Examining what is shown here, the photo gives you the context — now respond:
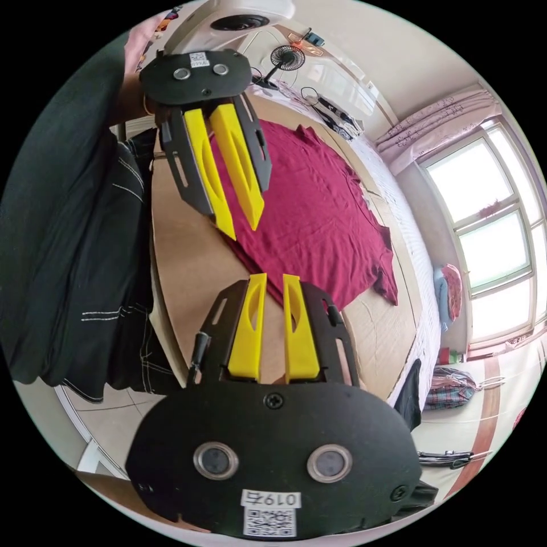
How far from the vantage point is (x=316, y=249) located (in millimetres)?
344

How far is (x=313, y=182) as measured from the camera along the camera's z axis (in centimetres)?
41.8

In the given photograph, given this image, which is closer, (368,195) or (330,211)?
(330,211)

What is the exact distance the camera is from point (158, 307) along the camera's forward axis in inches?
7.42

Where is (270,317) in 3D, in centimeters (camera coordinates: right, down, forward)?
(-0.6, 6.7, 26.2)

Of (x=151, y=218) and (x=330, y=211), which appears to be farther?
(x=330, y=211)

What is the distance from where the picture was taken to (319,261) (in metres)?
0.34

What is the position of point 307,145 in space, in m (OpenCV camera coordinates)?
(0.133, -0.521, 0.497)

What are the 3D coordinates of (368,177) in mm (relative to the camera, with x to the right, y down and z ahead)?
(617, -655, 825)

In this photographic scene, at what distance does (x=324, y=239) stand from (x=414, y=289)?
85.0cm

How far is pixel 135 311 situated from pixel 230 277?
163 millimetres

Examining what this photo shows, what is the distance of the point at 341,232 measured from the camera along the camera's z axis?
41.8 centimetres

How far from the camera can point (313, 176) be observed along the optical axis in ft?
1.42

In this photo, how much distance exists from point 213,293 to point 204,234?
0.321 feet

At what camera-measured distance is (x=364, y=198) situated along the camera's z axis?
613 mm

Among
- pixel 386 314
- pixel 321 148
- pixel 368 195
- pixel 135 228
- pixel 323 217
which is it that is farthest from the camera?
pixel 368 195

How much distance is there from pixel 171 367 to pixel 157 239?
19.0cm

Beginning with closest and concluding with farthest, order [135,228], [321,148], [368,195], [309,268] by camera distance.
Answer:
1. [135,228]
2. [309,268]
3. [321,148]
4. [368,195]

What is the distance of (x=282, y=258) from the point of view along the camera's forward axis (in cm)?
29.5

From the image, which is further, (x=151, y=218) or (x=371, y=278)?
(x=371, y=278)

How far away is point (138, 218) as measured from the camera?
0.627 feet

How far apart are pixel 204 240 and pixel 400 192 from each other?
2667 millimetres

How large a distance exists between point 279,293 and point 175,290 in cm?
16.8
